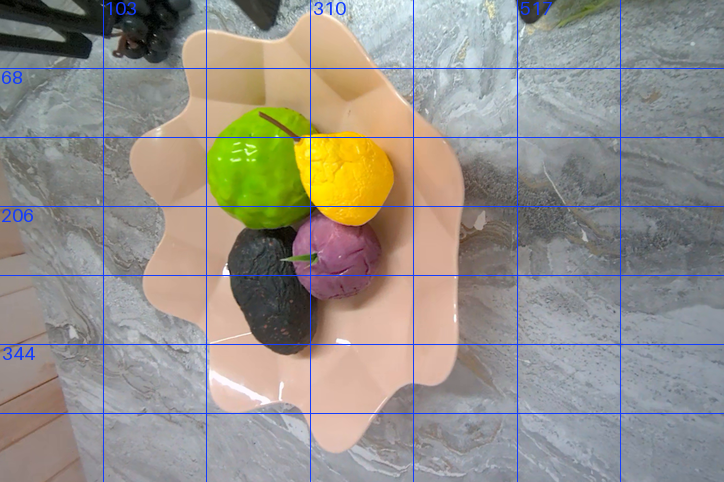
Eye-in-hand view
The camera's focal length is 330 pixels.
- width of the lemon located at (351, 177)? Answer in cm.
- 5.3 cm
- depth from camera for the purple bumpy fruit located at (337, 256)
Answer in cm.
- 19.8 cm
